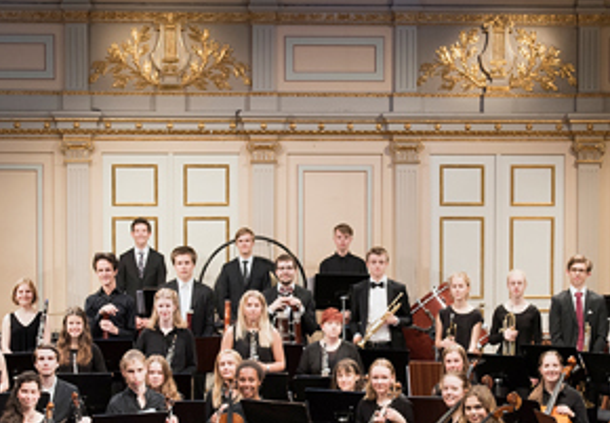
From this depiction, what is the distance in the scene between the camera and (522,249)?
11791mm

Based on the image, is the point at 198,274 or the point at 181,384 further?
the point at 198,274

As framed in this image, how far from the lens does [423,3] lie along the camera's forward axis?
11785 millimetres

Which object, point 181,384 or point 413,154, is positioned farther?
point 413,154

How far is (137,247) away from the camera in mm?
10124

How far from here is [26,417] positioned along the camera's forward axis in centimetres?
695

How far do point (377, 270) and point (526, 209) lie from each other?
280 cm

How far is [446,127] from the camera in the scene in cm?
1173

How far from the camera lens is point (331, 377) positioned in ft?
25.4

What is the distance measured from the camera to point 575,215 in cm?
1182

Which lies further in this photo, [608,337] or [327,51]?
[327,51]

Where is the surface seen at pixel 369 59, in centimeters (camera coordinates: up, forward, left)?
(127, 1177, -54)

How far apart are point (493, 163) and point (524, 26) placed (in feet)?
3.91

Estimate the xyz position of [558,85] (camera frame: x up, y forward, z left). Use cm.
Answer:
(107, 1190, -216)

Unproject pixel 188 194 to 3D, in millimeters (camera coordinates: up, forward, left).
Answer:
(140, 11613, 980)

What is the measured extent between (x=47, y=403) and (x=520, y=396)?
8.53 ft

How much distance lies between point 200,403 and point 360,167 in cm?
520

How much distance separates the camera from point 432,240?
1176 cm

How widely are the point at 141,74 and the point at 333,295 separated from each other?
301 centimetres

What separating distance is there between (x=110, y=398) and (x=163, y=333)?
0.99 metres

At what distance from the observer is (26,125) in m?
11.5
